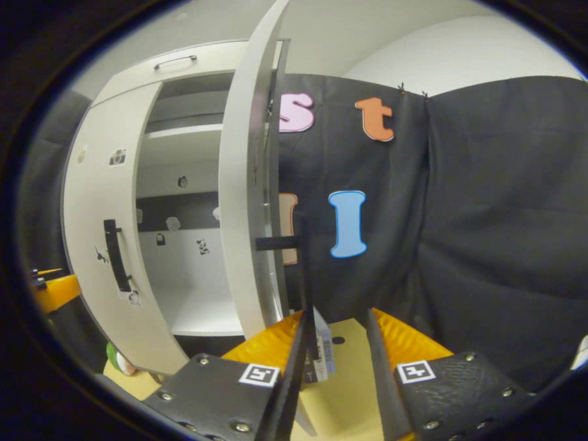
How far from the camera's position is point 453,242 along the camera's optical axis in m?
0.583

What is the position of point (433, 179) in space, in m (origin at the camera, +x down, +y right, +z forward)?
(-0.195, 0.551, 0.686)

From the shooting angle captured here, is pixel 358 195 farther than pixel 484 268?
Yes

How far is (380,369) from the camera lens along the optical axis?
0.065 metres

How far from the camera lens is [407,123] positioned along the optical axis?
0.709 metres

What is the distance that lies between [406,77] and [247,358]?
56.16 inches

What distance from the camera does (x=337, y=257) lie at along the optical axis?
2.460ft

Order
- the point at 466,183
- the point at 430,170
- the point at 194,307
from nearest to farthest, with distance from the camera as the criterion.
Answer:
the point at 194,307, the point at 466,183, the point at 430,170

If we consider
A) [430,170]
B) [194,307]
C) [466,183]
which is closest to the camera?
[194,307]

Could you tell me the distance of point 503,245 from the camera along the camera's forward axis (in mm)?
386

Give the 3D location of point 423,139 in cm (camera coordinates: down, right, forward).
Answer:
(-40.5, 53.1, 69.9)

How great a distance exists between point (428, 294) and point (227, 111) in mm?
953

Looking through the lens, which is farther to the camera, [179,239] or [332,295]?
[332,295]

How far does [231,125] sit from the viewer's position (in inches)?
4.34

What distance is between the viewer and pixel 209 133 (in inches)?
12.52

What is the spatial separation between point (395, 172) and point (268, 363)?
82.7 centimetres

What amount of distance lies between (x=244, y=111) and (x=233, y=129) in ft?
0.048

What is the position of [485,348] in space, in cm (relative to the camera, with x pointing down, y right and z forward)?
(54.4, 66.3, 36.5)

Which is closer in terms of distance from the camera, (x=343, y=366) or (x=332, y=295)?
(x=343, y=366)

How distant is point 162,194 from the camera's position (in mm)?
494

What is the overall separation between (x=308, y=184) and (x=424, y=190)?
48.0 cm

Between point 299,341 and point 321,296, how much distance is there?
726mm

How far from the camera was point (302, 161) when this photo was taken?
2.329 ft
